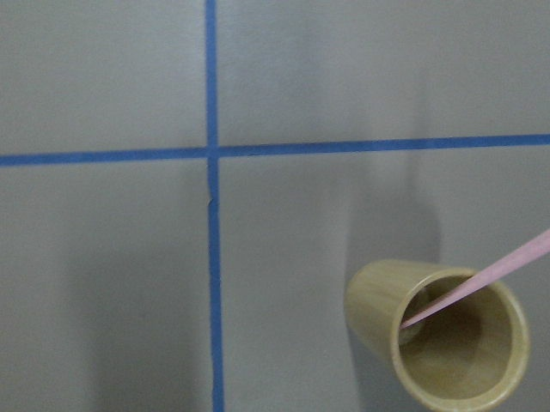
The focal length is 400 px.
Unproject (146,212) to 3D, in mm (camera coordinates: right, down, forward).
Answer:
(-115, 7, 351)

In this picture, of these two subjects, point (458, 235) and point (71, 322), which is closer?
point (71, 322)

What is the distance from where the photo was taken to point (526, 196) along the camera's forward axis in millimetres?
371

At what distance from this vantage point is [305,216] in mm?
359

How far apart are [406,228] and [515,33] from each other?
0.220m

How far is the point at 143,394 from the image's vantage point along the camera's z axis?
339 mm

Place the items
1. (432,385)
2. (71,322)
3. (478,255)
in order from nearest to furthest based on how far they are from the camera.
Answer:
1. (432,385)
2. (71,322)
3. (478,255)

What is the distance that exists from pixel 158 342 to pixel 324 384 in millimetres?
149

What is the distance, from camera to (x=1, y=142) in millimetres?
349

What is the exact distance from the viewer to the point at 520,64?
14.97 inches

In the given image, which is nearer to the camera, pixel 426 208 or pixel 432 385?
pixel 432 385

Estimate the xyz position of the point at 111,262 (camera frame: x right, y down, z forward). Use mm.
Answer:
(-144, 50, 347)

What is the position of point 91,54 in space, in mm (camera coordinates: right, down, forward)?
(-167, -136, 360)

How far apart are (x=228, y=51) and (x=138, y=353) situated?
0.281 m

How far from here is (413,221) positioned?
364mm

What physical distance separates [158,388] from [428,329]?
235 millimetres

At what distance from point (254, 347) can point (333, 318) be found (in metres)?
0.074

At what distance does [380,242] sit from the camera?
1.183ft

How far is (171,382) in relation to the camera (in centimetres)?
34.2

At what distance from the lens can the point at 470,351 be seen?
27.3 cm

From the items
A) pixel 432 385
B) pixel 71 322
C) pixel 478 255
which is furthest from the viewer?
pixel 478 255

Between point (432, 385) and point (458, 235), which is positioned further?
point (458, 235)

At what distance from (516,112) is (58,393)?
48.4 cm
